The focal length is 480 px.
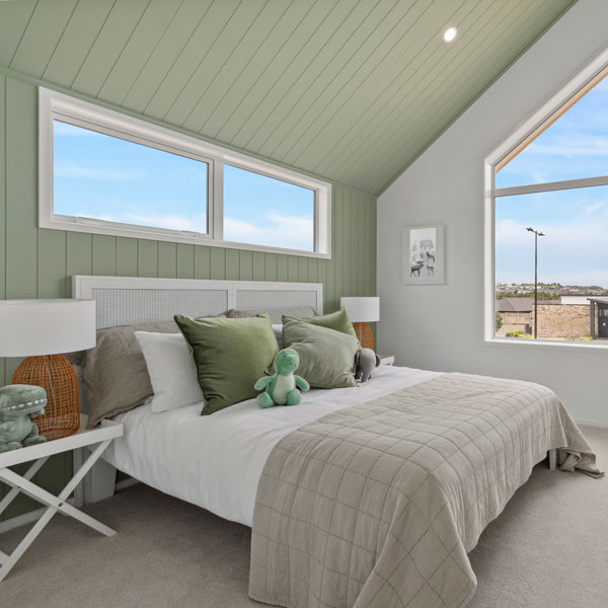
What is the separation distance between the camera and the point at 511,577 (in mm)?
1807

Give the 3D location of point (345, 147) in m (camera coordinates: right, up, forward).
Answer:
(0.34, 1.31, 3.98)

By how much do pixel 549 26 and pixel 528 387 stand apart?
3116mm

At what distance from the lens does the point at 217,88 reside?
284cm

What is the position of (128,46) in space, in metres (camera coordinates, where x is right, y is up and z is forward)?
(-0.87, 1.27, 2.35)

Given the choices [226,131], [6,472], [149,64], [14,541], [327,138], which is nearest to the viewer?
[6,472]

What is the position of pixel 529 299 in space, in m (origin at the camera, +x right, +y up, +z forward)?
(2.02, 0.04, 4.26)

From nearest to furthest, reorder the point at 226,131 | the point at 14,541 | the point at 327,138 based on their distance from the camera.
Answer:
the point at 14,541
the point at 226,131
the point at 327,138

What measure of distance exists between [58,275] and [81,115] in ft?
2.93

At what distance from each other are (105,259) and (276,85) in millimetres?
1550

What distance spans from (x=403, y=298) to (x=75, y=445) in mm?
3483

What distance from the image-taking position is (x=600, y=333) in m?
3.96

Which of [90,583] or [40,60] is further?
[40,60]

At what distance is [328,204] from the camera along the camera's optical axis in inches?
167

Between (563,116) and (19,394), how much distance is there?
14.7ft

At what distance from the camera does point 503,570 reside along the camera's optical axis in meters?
1.85

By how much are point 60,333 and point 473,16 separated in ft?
11.1

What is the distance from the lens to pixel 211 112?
9.75 feet

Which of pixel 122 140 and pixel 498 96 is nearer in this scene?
pixel 122 140

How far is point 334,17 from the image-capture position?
2.83 meters

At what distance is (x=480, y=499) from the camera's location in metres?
1.73

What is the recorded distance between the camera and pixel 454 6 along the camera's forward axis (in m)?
3.20

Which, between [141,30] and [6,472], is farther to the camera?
[141,30]
